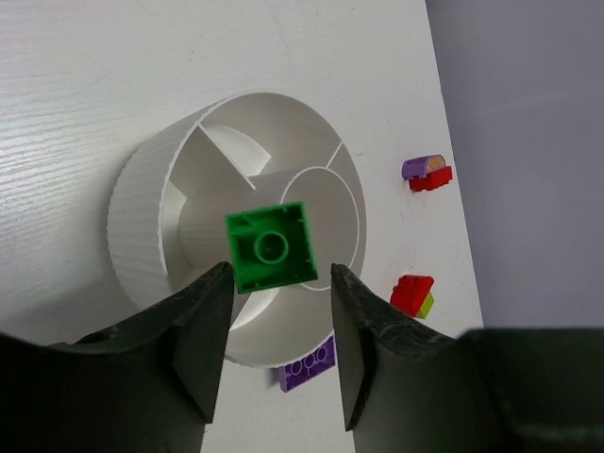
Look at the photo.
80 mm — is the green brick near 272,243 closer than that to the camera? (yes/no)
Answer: no
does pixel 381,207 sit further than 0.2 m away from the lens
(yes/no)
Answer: yes
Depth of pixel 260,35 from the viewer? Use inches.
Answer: approximately 12.3 in
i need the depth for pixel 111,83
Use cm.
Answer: approximately 22.8 cm
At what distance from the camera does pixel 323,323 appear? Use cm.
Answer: approximately 23.5 cm
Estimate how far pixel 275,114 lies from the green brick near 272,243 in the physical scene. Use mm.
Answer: approximately 108 mm
